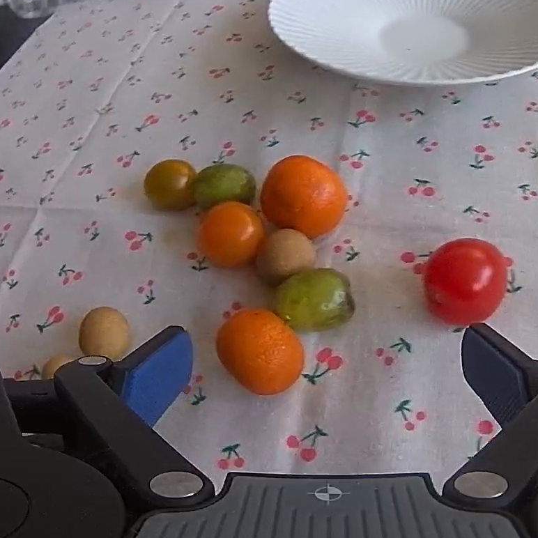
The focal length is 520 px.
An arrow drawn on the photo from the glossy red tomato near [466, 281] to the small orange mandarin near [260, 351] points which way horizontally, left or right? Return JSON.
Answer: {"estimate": "left"}
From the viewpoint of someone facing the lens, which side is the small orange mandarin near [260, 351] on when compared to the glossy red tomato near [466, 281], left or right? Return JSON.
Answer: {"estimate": "right"}
